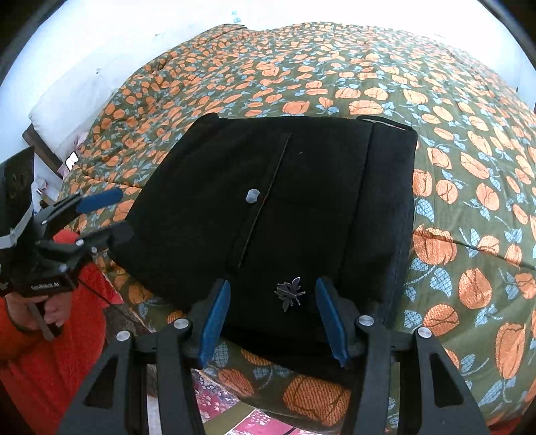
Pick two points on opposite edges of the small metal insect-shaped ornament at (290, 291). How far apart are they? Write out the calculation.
Actual size ≈ 1.6 cm
Opposite edges: (286, 281), (297, 305)
Size in the image = √((297 - 286)² + (305 - 281)²) = 26 px
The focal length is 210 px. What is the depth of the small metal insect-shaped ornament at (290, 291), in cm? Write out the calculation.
Distance = focal length · actual size / size in the image = 210 · 1.6 / 26 = 12.9 cm
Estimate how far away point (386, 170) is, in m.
0.121
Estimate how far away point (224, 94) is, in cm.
42.2
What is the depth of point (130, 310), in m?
0.183
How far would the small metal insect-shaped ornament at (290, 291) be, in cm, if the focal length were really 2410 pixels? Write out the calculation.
Distance = focal length · actual size / size in the image = 2410 · 1.6 / 26 = 148.3 cm
